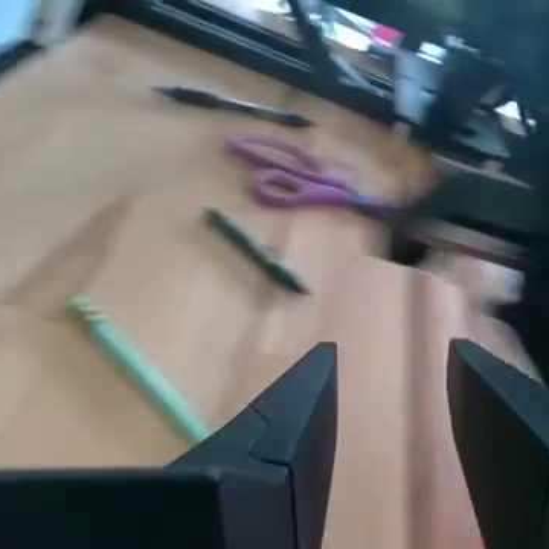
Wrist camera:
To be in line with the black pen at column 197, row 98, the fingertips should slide 133 millimeters to the left.
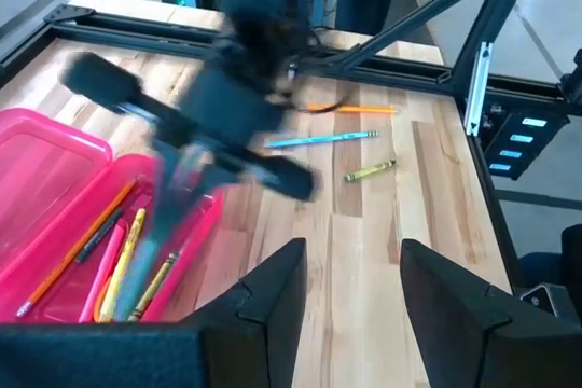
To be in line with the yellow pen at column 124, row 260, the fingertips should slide 223 millimeters to the left.
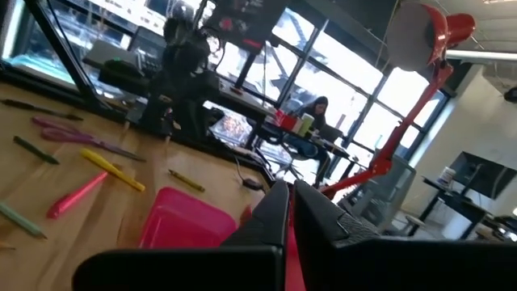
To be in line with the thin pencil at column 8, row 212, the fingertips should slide 298 millimeters to the left.
